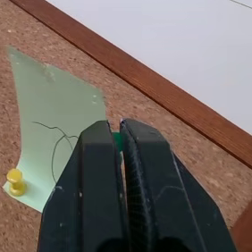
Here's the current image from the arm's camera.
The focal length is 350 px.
sensor-to-yellow pushpin at pixel x=14, y=178 distance: 14.4cm
3D dist the yellow pushpin at pixel x=14, y=178 to the point at x=231, y=22: 20.0cm
the point at x=113, y=1 camera range: 26.0cm
3D dist the point at x=142, y=48 to the point at x=239, y=20: 8.7cm
distance camera to the point at x=186, y=123: 19.3cm
camera-to-point at x=231, y=22 distance: 26.6cm
the point at x=142, y=48 z-depth: 23.0cm
